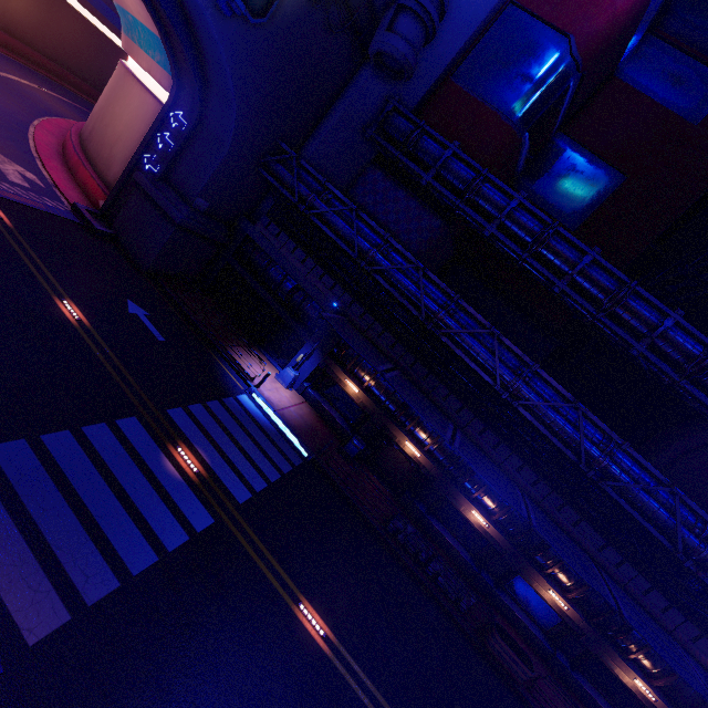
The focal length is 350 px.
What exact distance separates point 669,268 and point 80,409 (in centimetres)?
4009

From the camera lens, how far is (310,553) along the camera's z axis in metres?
13.0

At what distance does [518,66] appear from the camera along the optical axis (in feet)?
72.4

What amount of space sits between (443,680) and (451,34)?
32669 millimetres

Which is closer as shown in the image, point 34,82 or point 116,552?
point 116,552

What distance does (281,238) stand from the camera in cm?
2253

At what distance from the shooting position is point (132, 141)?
22234 millimetres

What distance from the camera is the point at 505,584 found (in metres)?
19.3

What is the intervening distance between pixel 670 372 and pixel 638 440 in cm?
1344

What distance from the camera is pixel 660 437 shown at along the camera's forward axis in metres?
24.3

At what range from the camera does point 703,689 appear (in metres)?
13.1

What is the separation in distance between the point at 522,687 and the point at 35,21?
69.0 metres

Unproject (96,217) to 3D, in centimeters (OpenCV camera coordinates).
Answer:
(-1558, -827, 2144)

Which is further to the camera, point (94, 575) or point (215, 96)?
point (215, 96)

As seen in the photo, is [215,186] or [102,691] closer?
[102,691]

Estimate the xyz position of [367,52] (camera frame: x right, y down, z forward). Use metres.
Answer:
(0.80, -17.50, 20.55)

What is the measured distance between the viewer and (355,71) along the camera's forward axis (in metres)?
21.5

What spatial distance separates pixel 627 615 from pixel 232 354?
21.2 metres

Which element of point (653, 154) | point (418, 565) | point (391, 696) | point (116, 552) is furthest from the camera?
point (653, 154)

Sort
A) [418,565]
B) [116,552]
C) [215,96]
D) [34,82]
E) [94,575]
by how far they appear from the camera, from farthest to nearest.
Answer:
[34,82]
[215,96]
[418,565]
[116,552]
[94,575]

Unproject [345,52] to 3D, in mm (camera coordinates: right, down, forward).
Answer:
(-471, -17098, 20078)

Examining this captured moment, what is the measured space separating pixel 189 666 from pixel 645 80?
138ft

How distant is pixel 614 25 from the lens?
2084 centimetres
